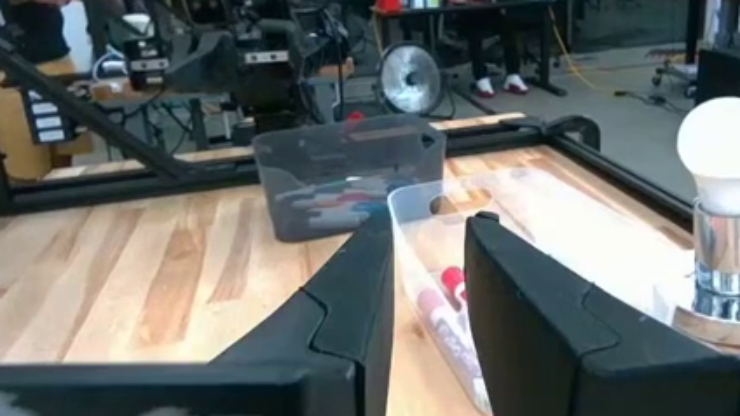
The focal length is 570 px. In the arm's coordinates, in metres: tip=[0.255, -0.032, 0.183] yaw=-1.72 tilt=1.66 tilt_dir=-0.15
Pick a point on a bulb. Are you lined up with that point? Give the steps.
Bulb: pixel (730, 131)
Where the gripper would land if lowered straight down: below the image
Gap right in the image ≈ 0.201 m
Gap up in the image ≈ 0.247 m
Image right, in the arm's axes = (cos(yaw), sin(yaw)) = (cos(-1.72), sin(-1.72)) = (-0.149, -0.989)
Image up, in the arm's axes = (-sin(yaw), cos(yaw)) = (0.989, -0.149)
Move = gap right × image right + gap up × image up = 0.201 × (-0.149, -0.989) + 0.247 × (0.989, -0.149) = (0.214, -0.236) m
Target = tip + move = (0.255, -0.032) + (0.214, -0.236) = (0.469, -0.268) m
Length of the move = √(0.214² + (-0.236)²) = 0.319 m
Lined up (within 0.02 m)? 0.319 ≥ 0.02, so no
